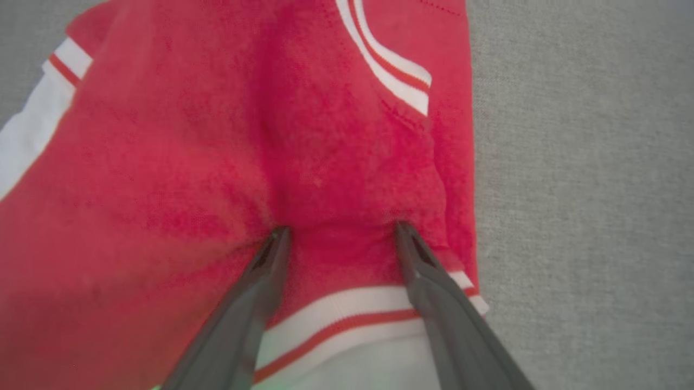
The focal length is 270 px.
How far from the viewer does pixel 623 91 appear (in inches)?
5.03

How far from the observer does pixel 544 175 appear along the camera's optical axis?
0.378 feet

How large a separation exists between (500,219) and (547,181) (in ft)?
0.095

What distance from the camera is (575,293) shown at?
10.5cm

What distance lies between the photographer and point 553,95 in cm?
12.5

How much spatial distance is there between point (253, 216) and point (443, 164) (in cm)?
7.8

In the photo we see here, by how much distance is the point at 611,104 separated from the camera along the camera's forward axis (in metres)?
0.125

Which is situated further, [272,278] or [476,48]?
[476,48]

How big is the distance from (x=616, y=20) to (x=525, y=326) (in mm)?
176

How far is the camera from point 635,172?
4.62 inches

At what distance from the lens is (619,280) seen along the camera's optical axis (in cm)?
10.7

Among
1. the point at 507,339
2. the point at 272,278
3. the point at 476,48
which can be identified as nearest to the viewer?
the point at 272,278

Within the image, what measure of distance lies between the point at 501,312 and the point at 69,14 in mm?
273

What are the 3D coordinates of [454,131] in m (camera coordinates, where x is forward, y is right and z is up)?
(0.116, 0.048, 0.024)

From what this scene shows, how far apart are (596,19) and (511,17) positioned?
0.175 feet

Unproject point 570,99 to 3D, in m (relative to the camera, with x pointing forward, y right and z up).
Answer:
(0.125, 0.110, 0.043)

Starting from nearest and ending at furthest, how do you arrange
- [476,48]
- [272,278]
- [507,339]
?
[272,278] → [507,339] → [476,48]

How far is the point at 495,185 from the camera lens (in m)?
0.114

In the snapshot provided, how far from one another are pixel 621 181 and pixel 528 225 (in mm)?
54

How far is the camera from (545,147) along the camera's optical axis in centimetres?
11.8

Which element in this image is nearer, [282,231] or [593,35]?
[282,231]

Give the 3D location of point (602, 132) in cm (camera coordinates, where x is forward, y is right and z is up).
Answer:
(12.1, 12.3, 2.7)

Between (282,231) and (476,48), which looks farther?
(476,48)
